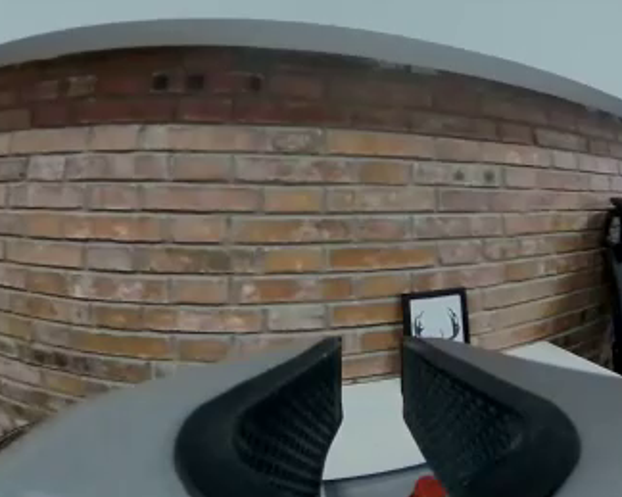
the spot at (586, 146) depth estimate: 582mm
farther of the spot at (448, 137) and the spot at (528, 425): The spot at (448, 137)
depth of the spot at (121, 194): 540mm
depth at the spot at (561, 317): 640mm
